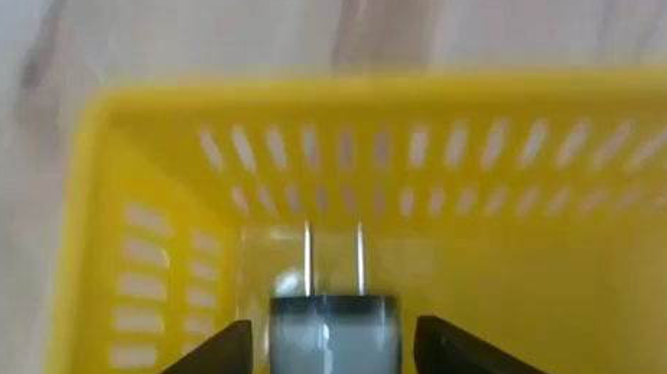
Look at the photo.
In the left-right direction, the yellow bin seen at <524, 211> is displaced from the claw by 5 centimetres right.
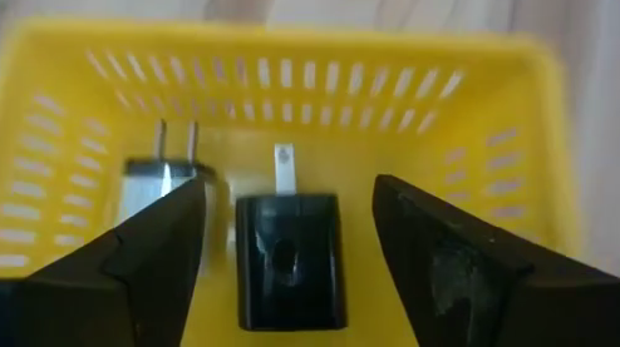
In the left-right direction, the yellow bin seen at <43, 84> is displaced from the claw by 8 centimetres left.
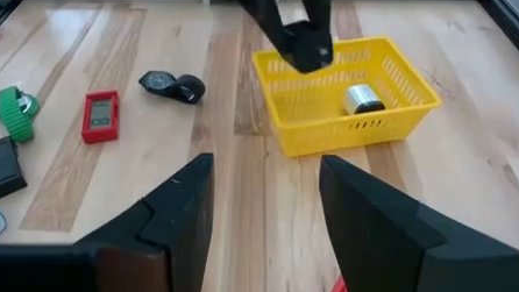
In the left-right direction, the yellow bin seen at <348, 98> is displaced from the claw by 11 centimetres right.
